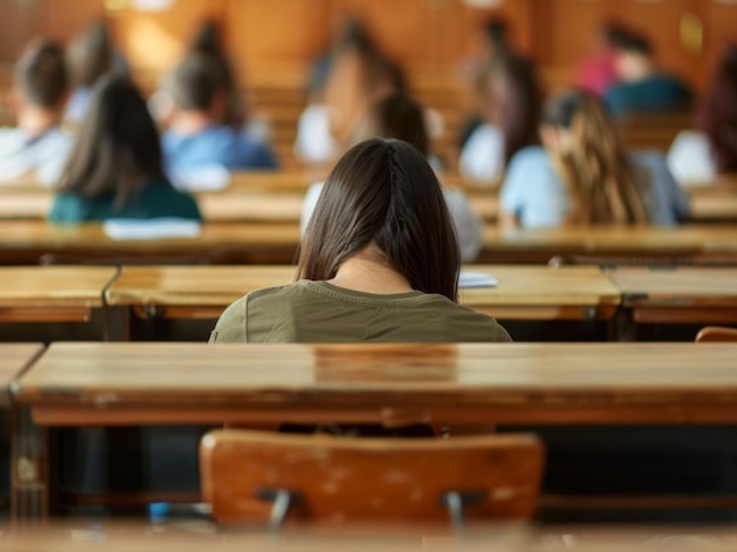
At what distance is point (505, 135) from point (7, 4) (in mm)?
9868

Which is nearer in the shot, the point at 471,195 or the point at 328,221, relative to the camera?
the point at 328,221

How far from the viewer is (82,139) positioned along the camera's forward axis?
805 cm

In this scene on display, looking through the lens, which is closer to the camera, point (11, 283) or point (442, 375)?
point (442, 375)

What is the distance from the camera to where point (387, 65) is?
539 inches

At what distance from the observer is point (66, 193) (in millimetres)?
8214

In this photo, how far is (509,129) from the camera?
11.3m

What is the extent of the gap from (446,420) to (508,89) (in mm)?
7260

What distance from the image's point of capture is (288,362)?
4209 millimetres

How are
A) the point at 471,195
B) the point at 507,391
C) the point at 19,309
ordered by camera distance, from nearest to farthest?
the point at 507,391 < the point at 19,309 < the point at 471,195

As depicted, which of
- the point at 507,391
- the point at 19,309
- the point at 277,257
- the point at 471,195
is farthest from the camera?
the point at 471,195

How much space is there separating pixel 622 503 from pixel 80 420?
5.12 ft

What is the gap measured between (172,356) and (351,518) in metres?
0.84

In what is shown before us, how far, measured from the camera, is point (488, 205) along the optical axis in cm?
1075

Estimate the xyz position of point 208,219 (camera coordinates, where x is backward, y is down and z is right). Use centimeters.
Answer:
(-1028, -24, -66)

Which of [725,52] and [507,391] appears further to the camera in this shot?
[725,52]

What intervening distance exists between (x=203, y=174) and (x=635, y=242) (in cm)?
422

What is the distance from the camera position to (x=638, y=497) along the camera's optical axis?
17.2ft

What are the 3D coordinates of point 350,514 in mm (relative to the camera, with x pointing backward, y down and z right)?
(-3577, 344, -26)

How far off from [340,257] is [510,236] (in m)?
3.38

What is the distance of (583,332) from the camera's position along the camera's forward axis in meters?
6.55

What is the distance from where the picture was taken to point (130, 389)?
156 inches

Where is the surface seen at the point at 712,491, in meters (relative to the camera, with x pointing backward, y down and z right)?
(-5.31, 0.46, 0.74)
